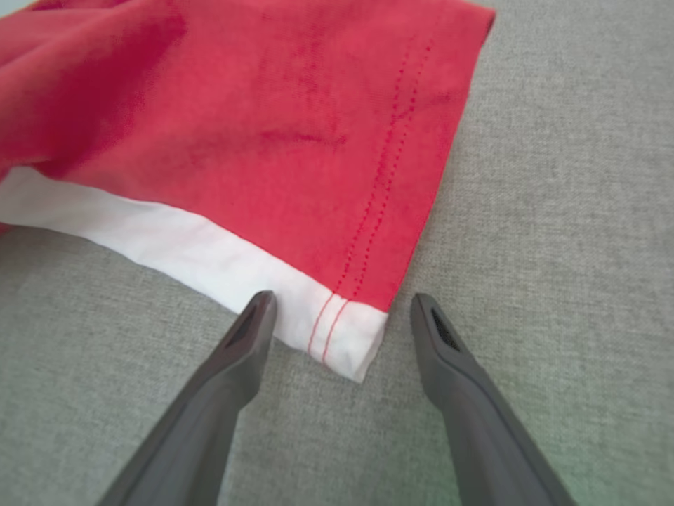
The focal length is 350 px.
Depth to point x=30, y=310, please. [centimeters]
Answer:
13.3
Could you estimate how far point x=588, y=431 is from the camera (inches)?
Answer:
3.2
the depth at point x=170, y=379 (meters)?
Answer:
0.111
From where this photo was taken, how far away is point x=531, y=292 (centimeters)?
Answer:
9.6
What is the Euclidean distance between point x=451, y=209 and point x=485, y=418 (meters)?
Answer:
0.067
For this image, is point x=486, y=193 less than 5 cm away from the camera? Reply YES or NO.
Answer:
NO.
